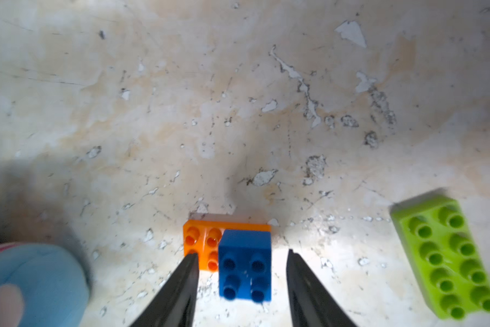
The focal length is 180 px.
### Which direction should the lime green brick at pixel (432, 229) be nudged, right or left, to bring it sideways toward the orange brick at pixel (202, 233) in the picture?
left

### To drag the lime green brick at pixel (432, 229) away from the blue brick at pixel (244, 249), should I pull it rightward in the picture?
yes

